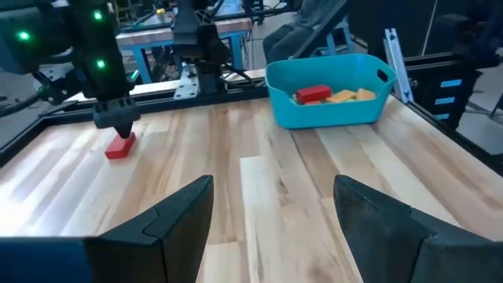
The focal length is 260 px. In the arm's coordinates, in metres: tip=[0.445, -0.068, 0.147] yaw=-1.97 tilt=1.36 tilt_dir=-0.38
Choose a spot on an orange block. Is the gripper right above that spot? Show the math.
Orange block: at (346, 94)
Spot straight below the gripper: below the image
Offset right in the image ≈ 0.157 m
Offset up in the image ≈ 0.380 m
Image right, in the arm's axes = (cos(yaw), sin(yaw)) = (cos(-1.97), sin(-1.97)) = (-0.389, -0.921)
Image up, in the arm's axes = (-sin(yaw), cos(yaw)) = (0.921, -0.389)
Move = offset right × image right + offset up × image up = 0.157 × (-0.389, -0.921) + 0.380 × (0.921, -0.389) = (0.289, -0.292) m
Goal = tip + move = (0.445, -0.068) + (0.289, -0.292) = (0.734, -0.360) m
Length of the move = √(0.289² + (-0.292)²) = 0.411 m
Lined up (within 0.02 m)? 0.411 ≥ 0.02, so no
